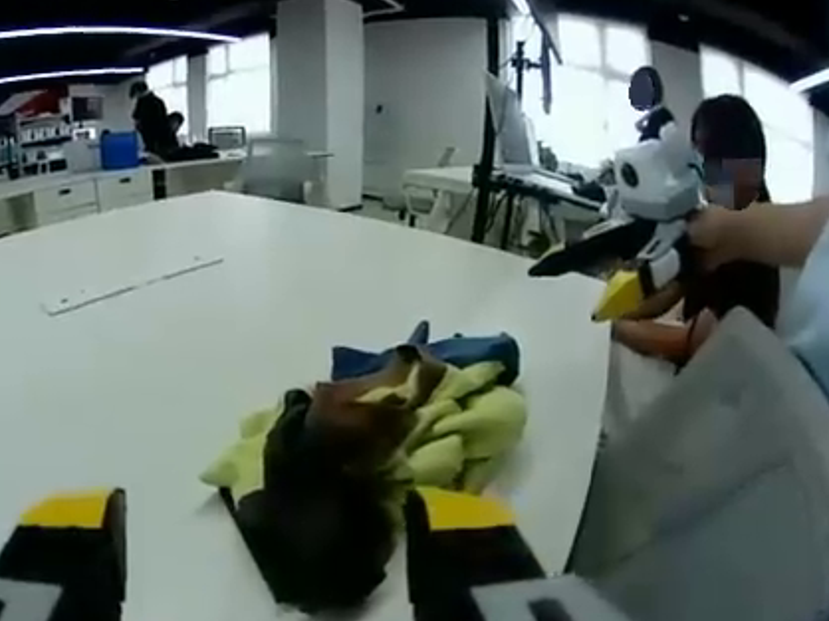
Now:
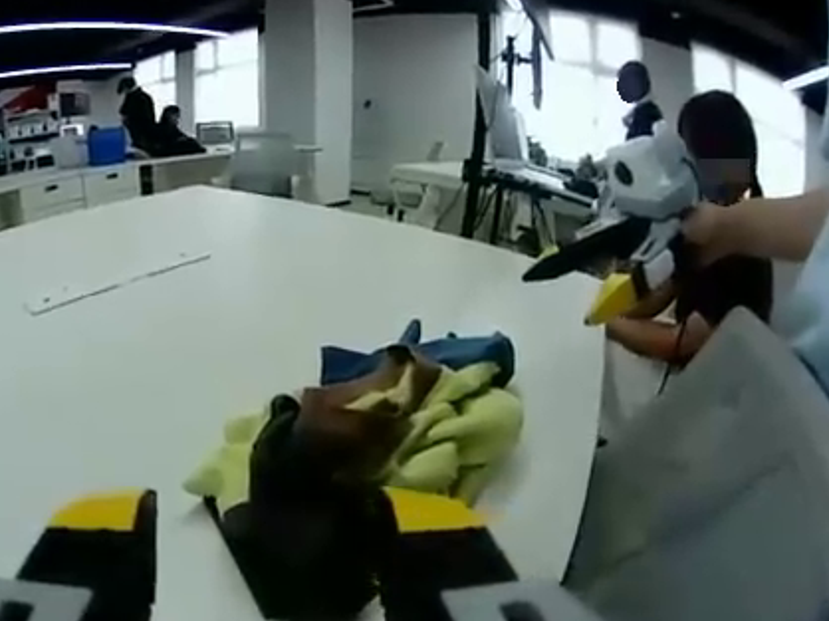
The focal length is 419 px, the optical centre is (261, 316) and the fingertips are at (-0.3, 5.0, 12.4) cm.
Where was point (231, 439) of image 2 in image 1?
[245, 434]
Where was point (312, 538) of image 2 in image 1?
[322, 527]
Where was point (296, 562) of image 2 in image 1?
[308, 550]
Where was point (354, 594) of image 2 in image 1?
[362, 581]
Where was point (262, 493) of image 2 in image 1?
[276, 484]
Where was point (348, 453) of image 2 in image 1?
[358, 445]
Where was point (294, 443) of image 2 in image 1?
[306, 436]
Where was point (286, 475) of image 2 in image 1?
[299, 467]
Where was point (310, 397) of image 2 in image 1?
[321, 392]
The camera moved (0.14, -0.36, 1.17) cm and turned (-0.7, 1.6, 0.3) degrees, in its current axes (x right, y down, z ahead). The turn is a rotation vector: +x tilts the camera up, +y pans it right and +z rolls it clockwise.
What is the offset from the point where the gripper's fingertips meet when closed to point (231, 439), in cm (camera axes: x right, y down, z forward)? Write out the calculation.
In image 1: (245, 434)
Lens distortion: too large to triangulate
Depth ≈ 25.5 cm
Right of the camera ≈ -1.9 cm
Down from the camera ≈ 7.7 cm
Offset = (right, down, depth) - fingertips = (-1.9, 7.7, 25.5) - (-0.3, 5.0, 12.4) = (-1.6, 2.7, 13.1) cm
Is that point where the fingertips would close? no
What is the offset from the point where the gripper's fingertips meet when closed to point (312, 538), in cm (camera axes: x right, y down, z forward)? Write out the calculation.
In image 1: (322, 527)
Lens distortion: too large to triangulate
Depth ≈ 16.6 cm
Right of the camera ≈ 2.3 cm
Down from the camera ≈ 9.8 cm
Offset = (right, down, depth) - fingertips = (2.3, 9.8, 16.6) - (-0.3, 5.0, 12.4) = (2.6, 4.8, 4.2) cm
Is that point where the fingertips would close? no
